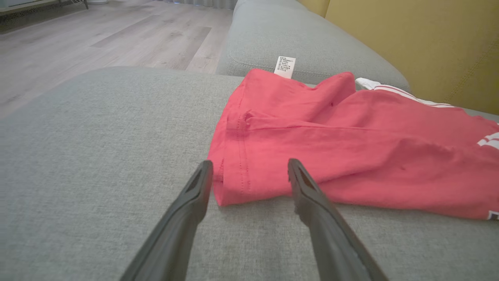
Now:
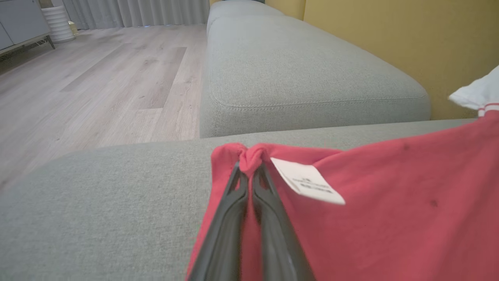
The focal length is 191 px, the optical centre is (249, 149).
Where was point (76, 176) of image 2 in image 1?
[128, 72]
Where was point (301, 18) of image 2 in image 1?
[323, 15]
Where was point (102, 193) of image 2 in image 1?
[148, 79]
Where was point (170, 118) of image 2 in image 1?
hidden
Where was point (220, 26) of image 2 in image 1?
[246, 8]
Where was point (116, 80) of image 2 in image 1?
[143, 45]
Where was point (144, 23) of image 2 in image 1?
[174, 0]
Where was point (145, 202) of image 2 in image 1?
[176, 86]
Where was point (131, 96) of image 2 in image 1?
[155, 60]
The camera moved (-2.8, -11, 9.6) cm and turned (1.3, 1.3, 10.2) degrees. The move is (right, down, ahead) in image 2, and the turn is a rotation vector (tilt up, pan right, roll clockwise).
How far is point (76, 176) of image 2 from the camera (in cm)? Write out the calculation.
Same point in image 1: (128, 72)
Lens distortion: too large to triangulate
Depth by eye ≈ 20.3 cm
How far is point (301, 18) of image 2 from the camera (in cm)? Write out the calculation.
Same point in image 1: (323, 15)
Lens distortion: small
Without the rotation = (323, 15) rotated by (-1.3, -1.3, -10.2) degrees = (293, 12)
Shift in x = 293 − 301 = -8 px, too small to triangulate
Depth by eye ≈ 122.5 cm
